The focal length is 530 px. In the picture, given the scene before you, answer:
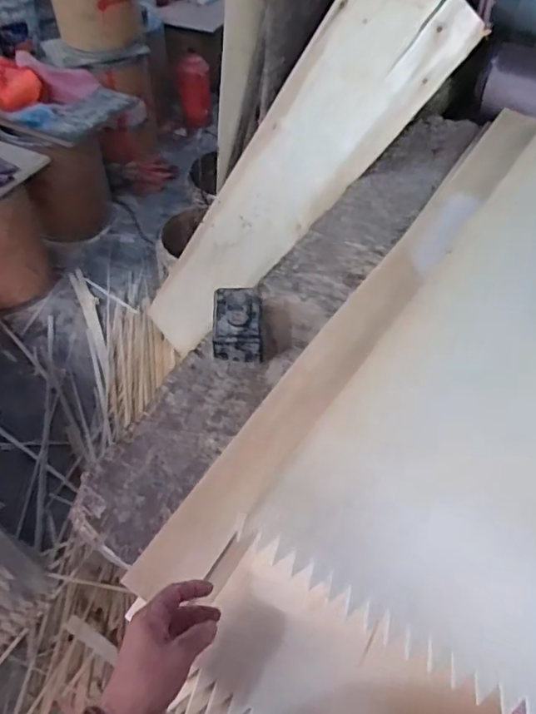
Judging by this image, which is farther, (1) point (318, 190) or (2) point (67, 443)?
(2) point (67, 443)

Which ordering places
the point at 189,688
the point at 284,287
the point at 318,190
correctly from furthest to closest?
the point at 318,190
the point at 284,287
the point at 189,688

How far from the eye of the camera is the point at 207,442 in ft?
2.363

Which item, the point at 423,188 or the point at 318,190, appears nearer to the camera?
the point at 423,188

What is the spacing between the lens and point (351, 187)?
110.3 cm

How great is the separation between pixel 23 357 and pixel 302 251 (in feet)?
4.296

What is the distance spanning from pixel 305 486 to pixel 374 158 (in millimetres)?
799

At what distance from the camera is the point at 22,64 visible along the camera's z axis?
1988 mm

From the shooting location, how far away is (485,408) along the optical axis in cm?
64.5

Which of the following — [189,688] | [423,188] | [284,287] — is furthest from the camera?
[423,188]

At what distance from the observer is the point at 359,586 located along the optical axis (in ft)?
1.627

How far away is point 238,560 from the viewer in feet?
1.931

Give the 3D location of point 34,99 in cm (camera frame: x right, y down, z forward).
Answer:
(-87.5, -96.5, 199.4)

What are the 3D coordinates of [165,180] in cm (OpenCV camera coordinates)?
(-47.5, -81.7, 245.8)

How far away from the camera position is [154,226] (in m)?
2.341

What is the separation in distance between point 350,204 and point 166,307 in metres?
0.834

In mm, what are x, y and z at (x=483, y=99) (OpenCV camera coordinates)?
(592, -708, 1463)

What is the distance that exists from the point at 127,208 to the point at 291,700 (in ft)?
7.150

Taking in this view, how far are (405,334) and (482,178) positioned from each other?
0.554 metres

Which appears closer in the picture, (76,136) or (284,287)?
(284,287)

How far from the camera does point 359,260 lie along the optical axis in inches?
38.03

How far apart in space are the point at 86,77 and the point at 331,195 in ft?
4.801

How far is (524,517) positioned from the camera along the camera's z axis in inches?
21.68
